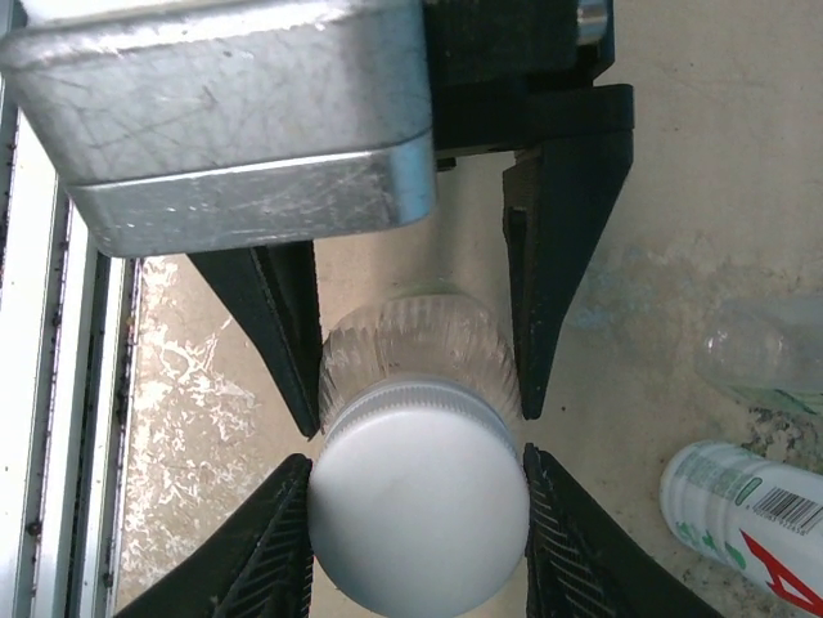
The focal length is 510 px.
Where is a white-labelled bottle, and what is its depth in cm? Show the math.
Position in the image: (740, 509)
Endpoints: (731, 567), (785, 465)
Span in pixels = √((785 − 731)² + (567 − 465)²) = 115 px
True span ≈ 5.9 cm
Depth = focal length × true span ÷ span in pixels = 510 × 5.9 ÷ 115 = 26.2 cm
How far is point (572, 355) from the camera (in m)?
0.305
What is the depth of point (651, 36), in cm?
32.1
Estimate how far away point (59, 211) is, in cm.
26.4
